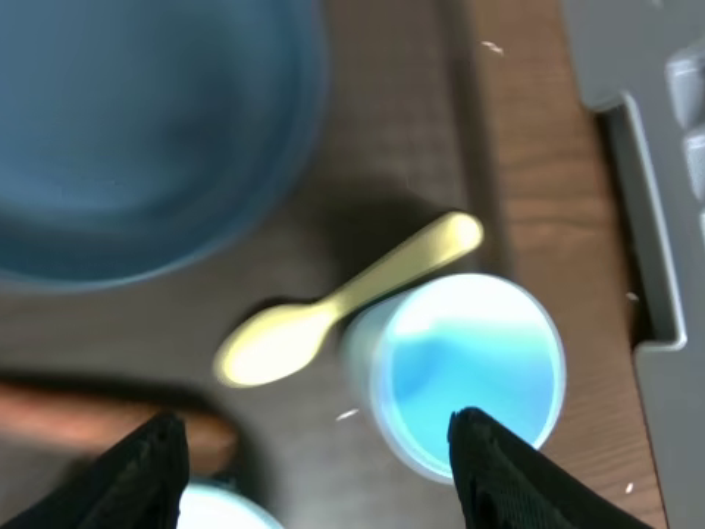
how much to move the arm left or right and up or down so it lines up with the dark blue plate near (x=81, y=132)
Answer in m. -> left: 0.117 / up: 0.027
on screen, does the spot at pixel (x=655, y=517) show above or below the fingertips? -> below
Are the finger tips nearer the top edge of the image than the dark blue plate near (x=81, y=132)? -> no
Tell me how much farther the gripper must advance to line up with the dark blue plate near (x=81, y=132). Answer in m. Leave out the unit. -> 0.172
